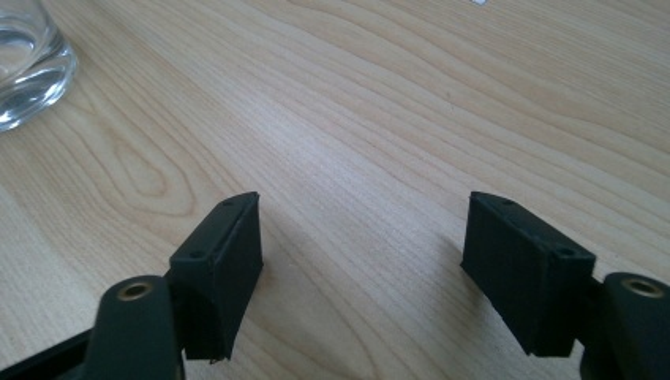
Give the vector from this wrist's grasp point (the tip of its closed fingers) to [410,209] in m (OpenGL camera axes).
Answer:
(0.021, -0.002, -0.025)

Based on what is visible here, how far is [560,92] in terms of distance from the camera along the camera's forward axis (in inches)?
6.79

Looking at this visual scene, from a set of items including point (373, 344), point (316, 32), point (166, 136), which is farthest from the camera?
point (316, 32)

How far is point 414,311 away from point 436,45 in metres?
0.144

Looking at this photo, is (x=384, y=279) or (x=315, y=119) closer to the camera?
(x=384, y=279)

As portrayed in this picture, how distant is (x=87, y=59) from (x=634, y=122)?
27.8 cm

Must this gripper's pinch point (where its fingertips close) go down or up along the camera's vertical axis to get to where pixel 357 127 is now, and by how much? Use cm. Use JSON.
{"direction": "up", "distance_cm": 3.5}

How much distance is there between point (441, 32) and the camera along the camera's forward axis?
196 millimetres

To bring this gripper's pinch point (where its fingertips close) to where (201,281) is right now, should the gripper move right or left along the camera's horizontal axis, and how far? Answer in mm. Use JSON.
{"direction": "left", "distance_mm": 34}

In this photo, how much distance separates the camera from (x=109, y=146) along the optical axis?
0.498 ft

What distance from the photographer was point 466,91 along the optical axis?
0.172 meters

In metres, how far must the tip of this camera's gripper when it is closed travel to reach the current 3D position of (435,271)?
0.038

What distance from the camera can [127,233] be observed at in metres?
0.131

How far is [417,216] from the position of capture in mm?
136

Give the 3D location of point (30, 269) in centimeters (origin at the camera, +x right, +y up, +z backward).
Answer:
(-11.0, -2.9, -12.3)

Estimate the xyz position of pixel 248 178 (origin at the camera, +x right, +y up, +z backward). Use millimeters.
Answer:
(-36, 5, -144)

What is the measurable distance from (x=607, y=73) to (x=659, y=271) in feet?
0.357

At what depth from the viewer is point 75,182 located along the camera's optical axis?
0.466 ft

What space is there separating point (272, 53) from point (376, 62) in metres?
0.056

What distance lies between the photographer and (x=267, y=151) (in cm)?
15.1

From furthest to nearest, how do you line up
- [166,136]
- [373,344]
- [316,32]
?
1. [316,32]
2. [166,136]
3. [373,344]

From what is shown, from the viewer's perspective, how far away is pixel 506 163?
0.491 ft

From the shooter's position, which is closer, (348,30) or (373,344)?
(373,344)

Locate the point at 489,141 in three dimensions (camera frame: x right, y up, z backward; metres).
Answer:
(0.070, 0.022, -0.156)

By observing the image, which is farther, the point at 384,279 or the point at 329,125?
the point at 329,125

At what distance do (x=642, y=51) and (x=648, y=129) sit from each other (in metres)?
0.060

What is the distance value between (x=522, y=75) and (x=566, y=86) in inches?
0.87
